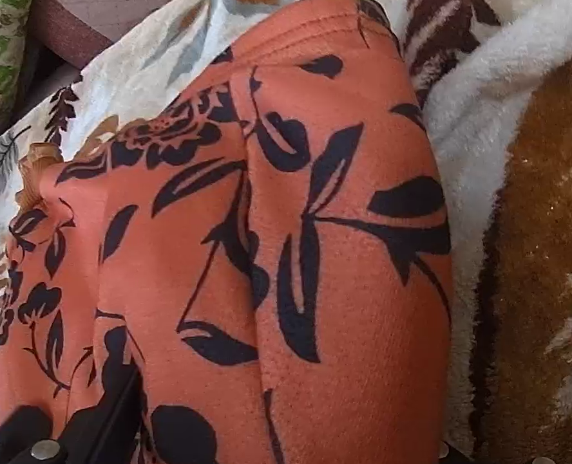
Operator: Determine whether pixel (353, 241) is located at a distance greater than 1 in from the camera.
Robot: Yes
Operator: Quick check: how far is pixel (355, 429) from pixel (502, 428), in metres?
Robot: 0.066 m
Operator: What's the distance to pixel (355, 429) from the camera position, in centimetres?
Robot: 6.3 cm
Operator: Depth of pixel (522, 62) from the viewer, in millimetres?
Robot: 109 mm
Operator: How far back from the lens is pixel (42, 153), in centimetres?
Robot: 19.5 cm
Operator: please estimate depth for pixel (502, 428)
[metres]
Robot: 0.094 m
